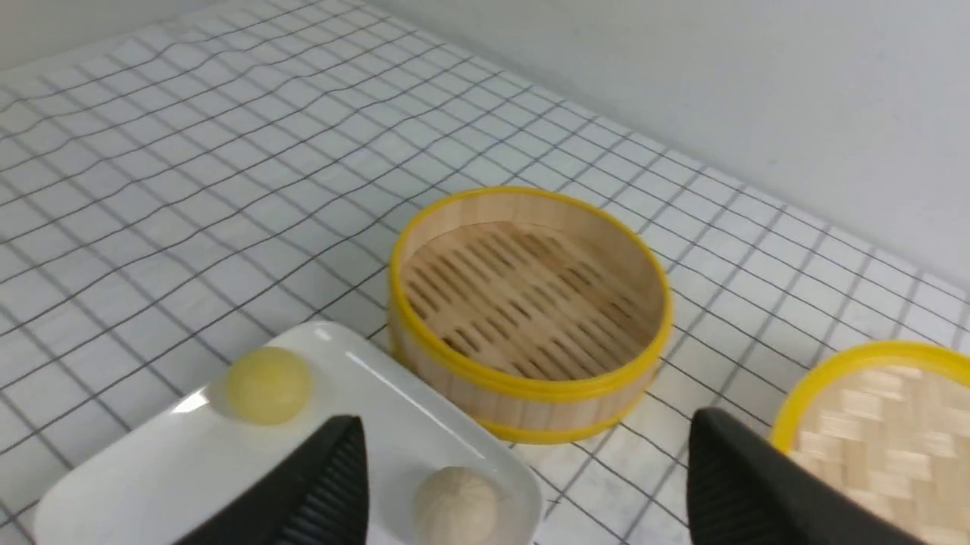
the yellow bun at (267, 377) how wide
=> 0.056m
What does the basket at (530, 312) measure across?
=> 0.230m
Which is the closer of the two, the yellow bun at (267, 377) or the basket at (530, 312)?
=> the yellow bun
